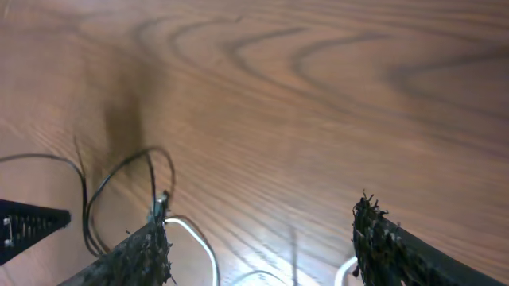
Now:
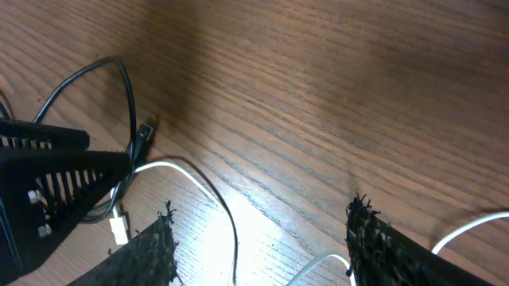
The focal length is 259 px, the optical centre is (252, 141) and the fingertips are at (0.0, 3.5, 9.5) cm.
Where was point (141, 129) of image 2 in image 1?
[159, 197]
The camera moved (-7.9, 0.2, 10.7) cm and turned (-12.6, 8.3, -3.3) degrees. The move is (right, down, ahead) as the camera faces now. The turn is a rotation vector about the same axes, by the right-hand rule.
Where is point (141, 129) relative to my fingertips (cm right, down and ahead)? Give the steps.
Match in image 1: (159, 197)
Lens distortion: small
Corrected for the turn = (159, 197) rotated by (12.6, -8.3, 3.3) degrees = (115, 134)
Disparity in x = 115 - 141 = -26 px
Pixels from centre = 115 - 252 = -137 px
Depth = (focal length × move right - pixels from centre × move ahead) / disparity = (259 × (-7.9) - (-137) × 10.7) / (-26) = (-2046.1 - (-1465.9)) / (-26) = -580.2 / (-26) = 22.3 cm
Right of the camera = (x - centre x) × depth / focal length = (141 - 252) × 22.3 / 259 = -9.6 cm
Down from the camera = (y - centre y) × depth / focal length = (129 - 141) × 22.3 / 259 = -1.0 cm
Offset = (right, down, depth) - fingertips = (-9.6, -1.0, 22.3) - (0.0, 3.5, 9.5) = (-9.6, -4.5, 12.8) cm
Between the fingers? no
